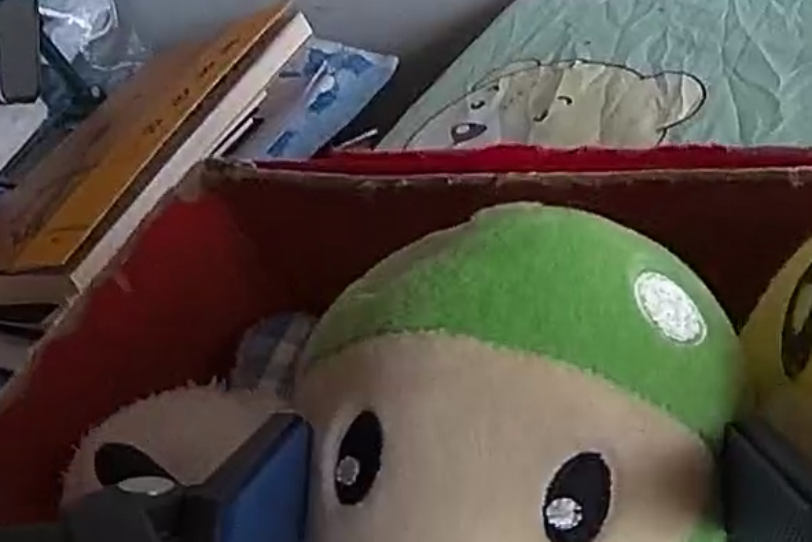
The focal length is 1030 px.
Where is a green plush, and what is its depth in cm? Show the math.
Location: (524, 392)
Edge pixels: (315, 451), (718, 514)
Apparent span = √((718 - 315)² + (514 - 451)²) = 408 px
Real span ≈ 5.3 cm
Depth = focal length × real span / apparent span = 1030 × 5.3 / 408 = 13.4 cm
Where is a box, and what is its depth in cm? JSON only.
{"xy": [249, 244], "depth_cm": 33.8}
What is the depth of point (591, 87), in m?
0.553
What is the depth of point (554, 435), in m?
0.124
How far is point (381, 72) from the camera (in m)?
0.703
